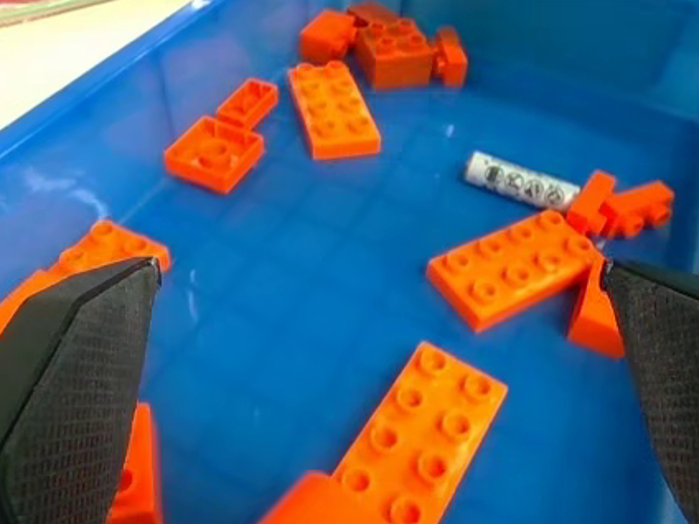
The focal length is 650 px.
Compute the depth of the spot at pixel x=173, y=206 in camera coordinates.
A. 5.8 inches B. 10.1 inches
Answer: B.
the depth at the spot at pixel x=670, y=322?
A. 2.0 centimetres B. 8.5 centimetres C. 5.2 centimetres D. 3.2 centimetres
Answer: B.
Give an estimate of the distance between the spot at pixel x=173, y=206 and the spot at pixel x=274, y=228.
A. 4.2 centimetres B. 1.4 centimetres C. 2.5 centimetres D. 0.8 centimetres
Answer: A.
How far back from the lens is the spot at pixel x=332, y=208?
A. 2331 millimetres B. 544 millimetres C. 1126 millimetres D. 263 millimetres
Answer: D.
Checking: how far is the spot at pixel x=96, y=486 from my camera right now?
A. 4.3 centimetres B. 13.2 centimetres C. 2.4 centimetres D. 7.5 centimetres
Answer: D.
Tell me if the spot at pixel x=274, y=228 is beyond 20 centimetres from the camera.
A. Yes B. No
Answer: A.
